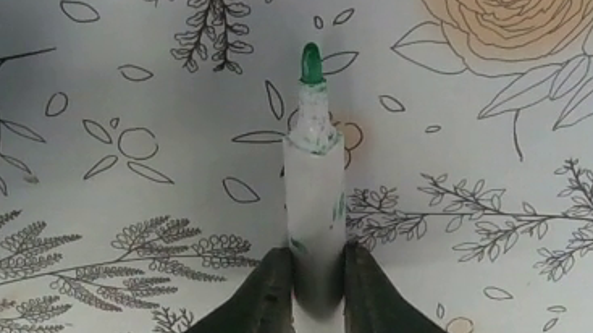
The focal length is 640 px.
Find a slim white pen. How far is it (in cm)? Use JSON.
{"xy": [314, 146], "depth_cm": 12.9}
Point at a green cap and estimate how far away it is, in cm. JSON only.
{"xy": [311, 55], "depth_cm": 12.4}
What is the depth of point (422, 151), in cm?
13.9
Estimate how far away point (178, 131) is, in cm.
13.3
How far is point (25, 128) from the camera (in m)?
0.131
